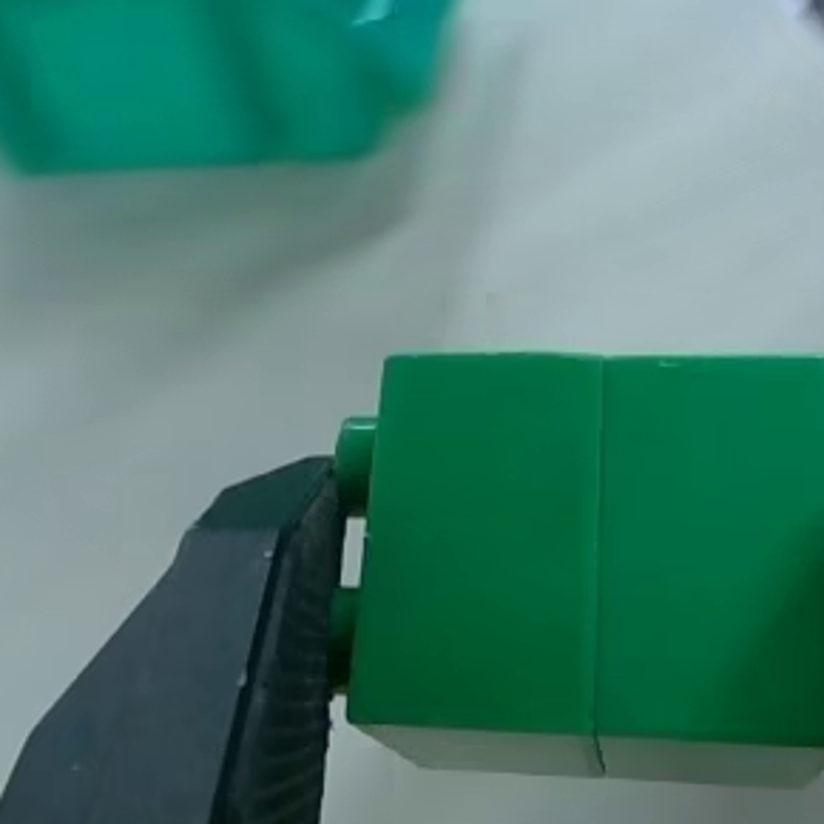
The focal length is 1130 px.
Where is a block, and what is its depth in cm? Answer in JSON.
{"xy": [481, 484], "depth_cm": 9.6}
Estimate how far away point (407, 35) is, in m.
0.375
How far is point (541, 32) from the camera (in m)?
0.428
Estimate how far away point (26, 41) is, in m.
0.373
